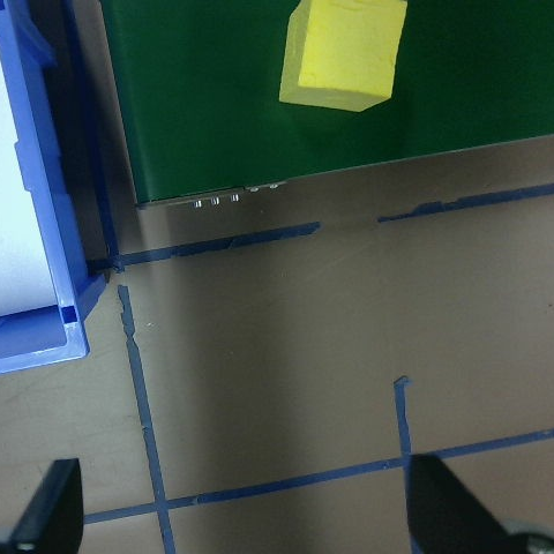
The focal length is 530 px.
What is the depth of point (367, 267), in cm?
48.2
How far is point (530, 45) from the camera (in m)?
0.385
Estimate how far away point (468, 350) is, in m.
0.498
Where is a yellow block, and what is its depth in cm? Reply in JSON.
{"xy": [343, 53], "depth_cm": 32.8}
